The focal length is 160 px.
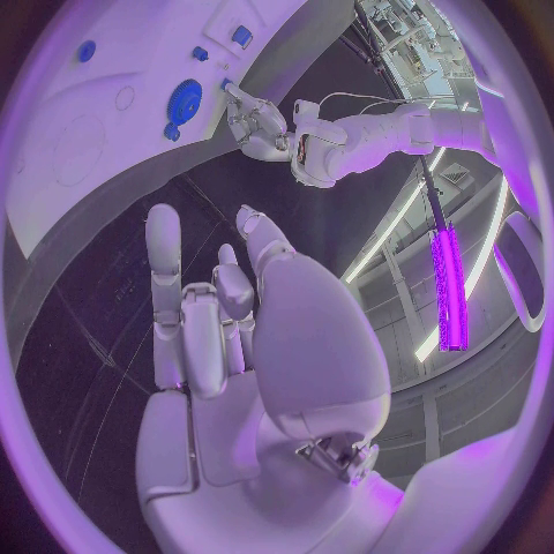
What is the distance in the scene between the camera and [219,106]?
0.784ft

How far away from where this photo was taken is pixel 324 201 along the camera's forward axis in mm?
1042

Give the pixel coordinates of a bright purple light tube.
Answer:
(447, 285)

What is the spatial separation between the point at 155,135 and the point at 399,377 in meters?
2.879

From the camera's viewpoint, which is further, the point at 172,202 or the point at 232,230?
the point at 232,230

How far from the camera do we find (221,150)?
42.6 cm

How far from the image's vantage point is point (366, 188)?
3.340ft

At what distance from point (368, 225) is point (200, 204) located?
129.6 centimetres

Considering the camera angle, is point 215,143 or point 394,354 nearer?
point 215,143

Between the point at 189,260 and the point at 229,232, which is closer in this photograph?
the point at 189,260

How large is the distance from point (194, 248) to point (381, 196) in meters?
1.427

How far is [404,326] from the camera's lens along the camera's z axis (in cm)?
202.9

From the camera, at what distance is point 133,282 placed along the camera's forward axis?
515 millimetres

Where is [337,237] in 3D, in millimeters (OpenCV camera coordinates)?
(533, -254, 1178)

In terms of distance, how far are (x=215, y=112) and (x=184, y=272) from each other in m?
0.578

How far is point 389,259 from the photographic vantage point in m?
2.303

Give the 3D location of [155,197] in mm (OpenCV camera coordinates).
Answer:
(-589, -318, 617)

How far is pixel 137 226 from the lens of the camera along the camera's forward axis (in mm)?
551
